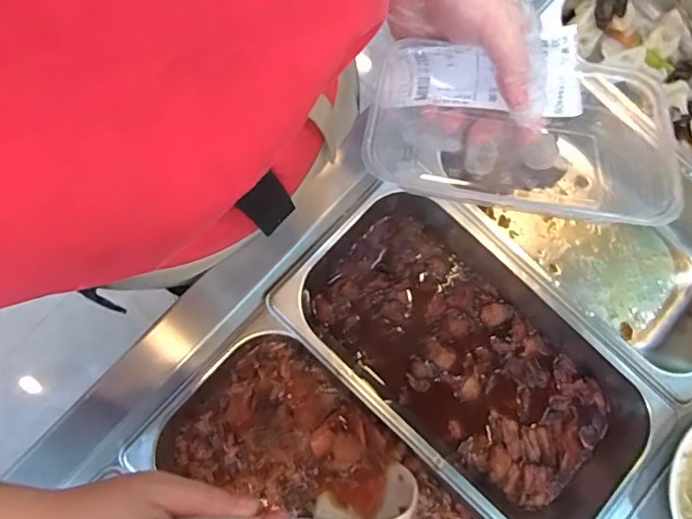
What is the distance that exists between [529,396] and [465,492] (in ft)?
0.359

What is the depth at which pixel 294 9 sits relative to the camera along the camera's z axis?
8.21 inches

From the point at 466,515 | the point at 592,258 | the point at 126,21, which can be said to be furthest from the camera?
the point at 592,258

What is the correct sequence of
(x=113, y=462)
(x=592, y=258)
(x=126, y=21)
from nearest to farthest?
(x=126, y=21)
(x=113, y=462)
(x=592, y=258)

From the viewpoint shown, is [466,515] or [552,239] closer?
[466,515]

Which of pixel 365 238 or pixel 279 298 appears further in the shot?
pixel 365 238

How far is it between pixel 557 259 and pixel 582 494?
21.4cm

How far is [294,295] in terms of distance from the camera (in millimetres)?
449

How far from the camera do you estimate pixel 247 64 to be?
0.208 metres

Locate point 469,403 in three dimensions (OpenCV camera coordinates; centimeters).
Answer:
(11.1, 12.9, 49.8)

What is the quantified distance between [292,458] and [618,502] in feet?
0.894

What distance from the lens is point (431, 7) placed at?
1.045 ft

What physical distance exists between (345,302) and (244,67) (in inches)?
12.28

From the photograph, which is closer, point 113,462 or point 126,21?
point 126,21

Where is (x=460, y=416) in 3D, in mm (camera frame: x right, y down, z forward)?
(102, 140, 495)

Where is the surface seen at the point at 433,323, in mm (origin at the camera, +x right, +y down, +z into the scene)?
(79, 57, 498)

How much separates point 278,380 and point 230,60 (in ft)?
1.066

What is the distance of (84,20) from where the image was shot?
6.90 inches

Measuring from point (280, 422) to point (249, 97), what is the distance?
0.327 m

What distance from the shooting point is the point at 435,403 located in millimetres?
494

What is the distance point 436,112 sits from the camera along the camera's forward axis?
352mm

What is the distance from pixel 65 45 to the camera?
175 mm

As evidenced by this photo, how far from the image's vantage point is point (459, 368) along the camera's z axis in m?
0.500
